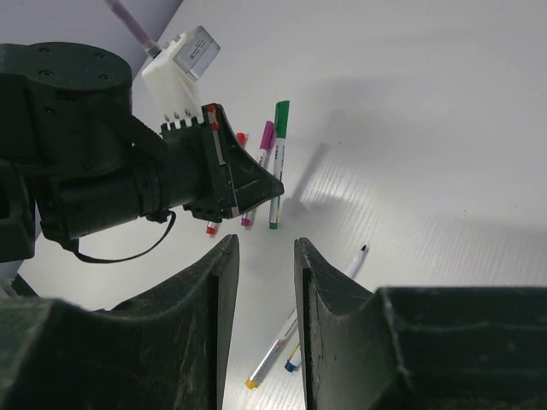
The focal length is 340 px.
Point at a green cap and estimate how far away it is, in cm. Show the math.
Position in the image: (282, 107)
Edges: (279, 138), (283, 101)
Size in the image = √((283 − 279)² + (138 − 101)²) = 37 px
Real size ≈ 3.8 cm
Distance from the camera = focal length × real size / size in the image = 340 × 3.8 / 37 = 34.9 cm
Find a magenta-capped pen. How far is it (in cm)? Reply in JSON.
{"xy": [268, 137], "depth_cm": 42.4}
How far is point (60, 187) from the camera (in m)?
0.205
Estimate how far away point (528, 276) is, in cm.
25.3
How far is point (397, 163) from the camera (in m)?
0.339
